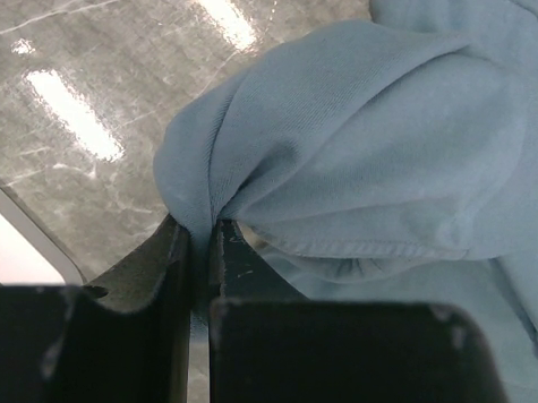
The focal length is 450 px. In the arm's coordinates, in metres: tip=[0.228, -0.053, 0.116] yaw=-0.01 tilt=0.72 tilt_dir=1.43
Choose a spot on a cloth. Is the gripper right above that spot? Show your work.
Cloth: at (402, 151)
Where the gripper would land: (193, 158)
Offset right in the picture: about 0.090 m
Offset up in the picture: about 0.014 m
Picture right, in the arm's axes = (cos(yaw), sin(yaw)) = (cos(-0.01), sin(-0.01)) = (1.000, -0.010)
Picture up, in the arm's axes = (-sin(yaw), cos(yaw)) = (0.010, 1.000)
Move = offset right * picture right + offset up * picture up = 0.090 * (1.000, -0.010) + 0.014 * (0.010, 1.000) = (0.090, 0.013) m
Target = tip + move = (0.228, -0.053) + (0.090, 0.013) = (0.318, -0.040) m
Distance to move = sqrt(0.090^2 + 0.013^2) = 0.091 m
Lined up (within 0.02 m)? 0.091 >= 0.02, so no
